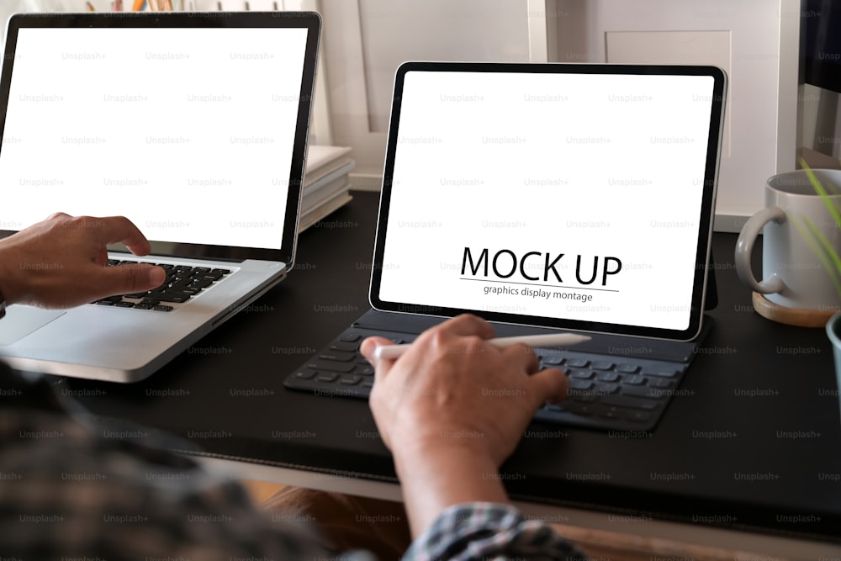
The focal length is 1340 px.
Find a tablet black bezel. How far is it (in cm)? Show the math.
Position in the image: (565, 69)
Edge pixels: (381, 195), (714, 193)
Span in the image = √((714 − 381)² + (195 − 193)²) = 333 px
True span ≈ 26.7 cm
Distance = focal length × true span ÷ span in the image = 1340 × 26.7 ÷ 333 = 107.4 cm
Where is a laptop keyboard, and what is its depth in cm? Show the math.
Position in the image: (586, 375)
Edge pixels: (293, 372), (674, 392)
Span in the image = √((674 − 293)² + (392 − 372)²) = 382 px
True span ≈ 28.9 cm
Distance = focal length × true span ÷ span in the image = 1340 × 28.9 ÷ 382 = 101.4 cm
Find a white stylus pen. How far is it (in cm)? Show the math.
Position in the image: (498, 343)
Edge pixels: (373, 353), (590, 338)
Span in the image = √((590 − 373)² + (353 − 338)²) = 218 px
True span ≈ 16.2 cm
Distance = focal length × true span ÷ span in the image = 1340 × 16.2 ÷ 218 = 99.6 cm
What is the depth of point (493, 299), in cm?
111.4
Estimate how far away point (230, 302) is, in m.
1.172
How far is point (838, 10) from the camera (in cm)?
116.4
